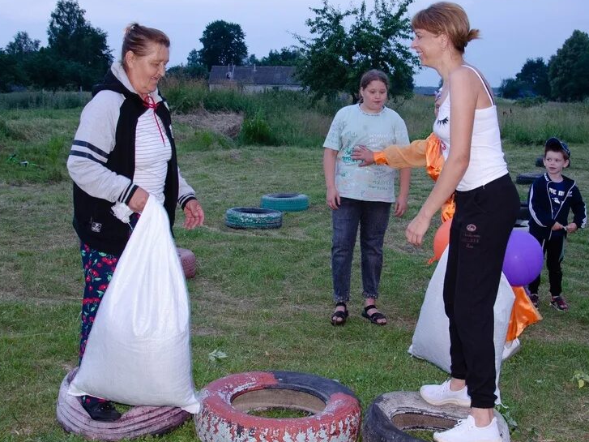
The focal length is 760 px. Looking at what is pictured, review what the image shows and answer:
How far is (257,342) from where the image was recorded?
18.1 feet

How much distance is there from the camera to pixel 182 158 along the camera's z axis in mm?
16593

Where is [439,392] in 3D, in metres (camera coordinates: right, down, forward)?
(0.73, 0.86, 3.81)

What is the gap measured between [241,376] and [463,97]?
1936mm

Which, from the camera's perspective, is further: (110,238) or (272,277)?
(272,277)

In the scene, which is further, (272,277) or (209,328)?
(272,277)

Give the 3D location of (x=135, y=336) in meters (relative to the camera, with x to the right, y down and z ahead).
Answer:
(-0.71, 0.52, 3.46)

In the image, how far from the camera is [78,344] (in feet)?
17.3

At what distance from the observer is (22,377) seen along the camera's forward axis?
4689mm

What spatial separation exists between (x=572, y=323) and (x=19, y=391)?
4118 millimetres

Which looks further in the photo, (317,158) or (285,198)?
(317,158)

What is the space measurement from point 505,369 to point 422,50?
2438 mm

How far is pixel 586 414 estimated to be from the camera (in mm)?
4179

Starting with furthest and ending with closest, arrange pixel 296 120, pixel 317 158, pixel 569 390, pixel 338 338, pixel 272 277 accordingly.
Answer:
pixel 296 120
pixel 317 158
pixel 272 277
pixel 338 338
pixel 569 390

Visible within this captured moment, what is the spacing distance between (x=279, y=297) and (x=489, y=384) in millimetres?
3614

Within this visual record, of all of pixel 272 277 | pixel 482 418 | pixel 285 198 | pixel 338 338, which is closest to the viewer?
pixel 482 418

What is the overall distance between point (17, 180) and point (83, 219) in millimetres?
10585

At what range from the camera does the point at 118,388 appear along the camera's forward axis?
3586 mm

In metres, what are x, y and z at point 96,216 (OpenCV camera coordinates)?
(-0.94, -0.03, 3.68)

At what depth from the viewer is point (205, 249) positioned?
842 centimetres

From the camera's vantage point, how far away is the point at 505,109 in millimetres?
26276

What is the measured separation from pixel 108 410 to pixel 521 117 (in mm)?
20960

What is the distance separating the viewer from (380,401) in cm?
375
